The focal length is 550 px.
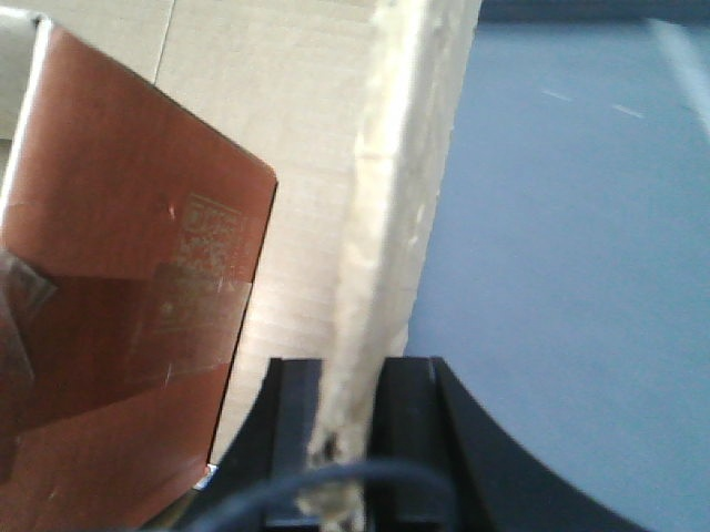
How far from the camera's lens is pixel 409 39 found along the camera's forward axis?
0.083 m

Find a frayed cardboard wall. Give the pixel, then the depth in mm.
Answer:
(404, 167), 88 mm

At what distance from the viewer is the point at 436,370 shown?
105 millimetres

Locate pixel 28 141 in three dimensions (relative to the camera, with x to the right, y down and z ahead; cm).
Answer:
(-7.6, -2.5, 12.9)

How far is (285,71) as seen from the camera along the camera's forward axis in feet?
0.951

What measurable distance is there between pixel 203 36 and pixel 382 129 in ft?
0.816

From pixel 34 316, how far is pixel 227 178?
10.1 centimetres

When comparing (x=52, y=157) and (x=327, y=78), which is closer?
(x=52, y=157)

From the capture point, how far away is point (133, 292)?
0.173 meters

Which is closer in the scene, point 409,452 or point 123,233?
point 409,452

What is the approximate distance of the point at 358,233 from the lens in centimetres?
8.4

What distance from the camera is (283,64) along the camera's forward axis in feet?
0.953

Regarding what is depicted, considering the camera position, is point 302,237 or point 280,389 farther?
point 302,237

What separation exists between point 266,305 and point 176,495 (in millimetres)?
92

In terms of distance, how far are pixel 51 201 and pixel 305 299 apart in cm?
15.6

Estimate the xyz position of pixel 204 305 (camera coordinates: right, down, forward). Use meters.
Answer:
(-0.060, 0.023, 0.223)

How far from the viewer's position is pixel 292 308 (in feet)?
0.906

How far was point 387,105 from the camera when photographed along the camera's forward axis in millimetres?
84

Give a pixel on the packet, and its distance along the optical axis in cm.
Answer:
(123, 277), 16.6 cm
